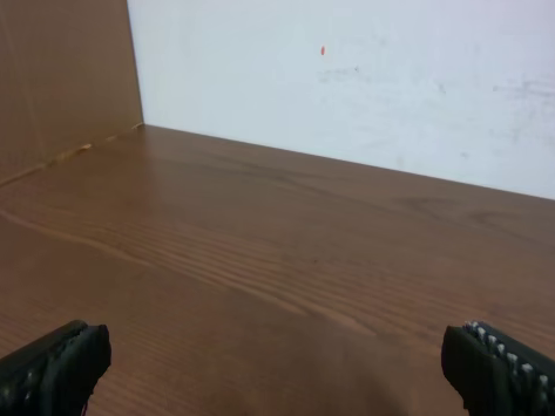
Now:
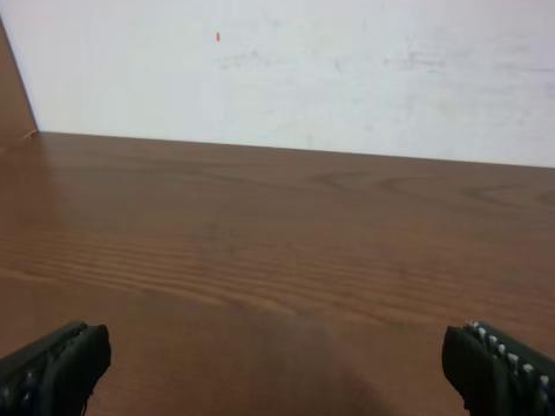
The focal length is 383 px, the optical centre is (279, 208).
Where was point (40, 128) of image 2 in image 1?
[146, 121]
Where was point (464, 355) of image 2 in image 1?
on the gripper
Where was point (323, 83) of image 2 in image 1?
[423, 105]
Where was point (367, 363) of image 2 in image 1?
[449, 403]
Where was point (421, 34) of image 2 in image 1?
[540, 63]
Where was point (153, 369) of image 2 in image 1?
[233, 365]
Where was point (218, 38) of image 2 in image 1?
[323, 51]
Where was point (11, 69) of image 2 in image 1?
[130, 67]
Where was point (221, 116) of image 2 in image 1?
[313, 128]
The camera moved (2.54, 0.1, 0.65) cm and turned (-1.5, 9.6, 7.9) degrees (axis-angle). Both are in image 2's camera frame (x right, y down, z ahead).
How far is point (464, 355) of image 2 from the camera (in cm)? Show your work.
Same point in image 1: it moves with the camera, so can't triangulate
Estimated depth ~ 9.6 cm
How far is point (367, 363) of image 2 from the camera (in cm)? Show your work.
Same point in image 1: (449, 403)
Lens distortion: small
Without the rotation = (449, 403) rotated by (1.5, -9.6, -7.9) degrees = (398, 360)
Shift in x = 398 - 367 = 31 px
Pixels from centre = 398 - 279 = 119 px
Depth = (focal length * move right - pixels from centre * move ahead) / shift = (383 * 2.54 - 119 * 0.65) / 31 = (972.82 - 77.35) / 31 = 895.47 / 31 = 28.9 cm
